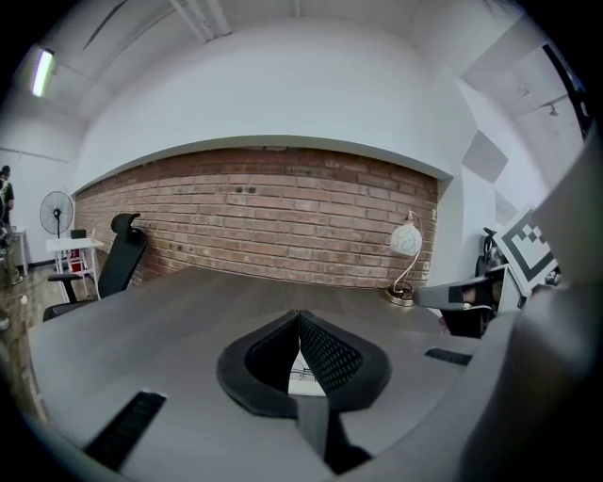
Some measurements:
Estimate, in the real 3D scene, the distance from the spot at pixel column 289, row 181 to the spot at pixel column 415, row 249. 64.2 cm
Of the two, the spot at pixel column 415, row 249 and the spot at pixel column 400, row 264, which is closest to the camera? the spot at pixel column 415, row 249
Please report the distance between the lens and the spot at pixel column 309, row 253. 70.0 cm
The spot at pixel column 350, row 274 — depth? 69.9 cm
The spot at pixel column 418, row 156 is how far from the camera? 49.9 cm
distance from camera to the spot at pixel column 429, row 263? 67.4 cm
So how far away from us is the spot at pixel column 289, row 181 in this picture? 67.4 cm
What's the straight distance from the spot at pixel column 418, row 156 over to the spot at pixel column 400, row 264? 56.1 cm
